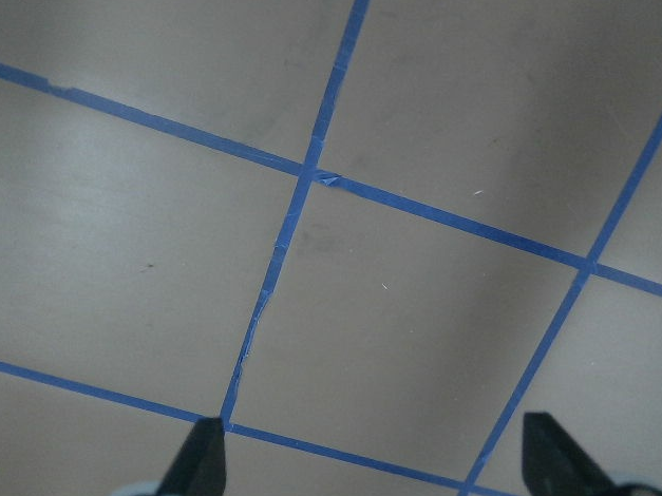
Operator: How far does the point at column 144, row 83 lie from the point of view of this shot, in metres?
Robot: 0.339 metres
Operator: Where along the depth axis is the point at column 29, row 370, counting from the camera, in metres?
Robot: 0.407 metres
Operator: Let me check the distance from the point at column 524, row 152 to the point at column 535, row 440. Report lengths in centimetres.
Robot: 27.1 centimetres
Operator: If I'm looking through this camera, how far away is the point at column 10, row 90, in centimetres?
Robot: 33.8 centimetres
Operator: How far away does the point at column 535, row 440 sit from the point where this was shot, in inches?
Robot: 5.3 inches
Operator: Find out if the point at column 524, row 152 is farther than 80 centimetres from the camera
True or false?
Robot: false
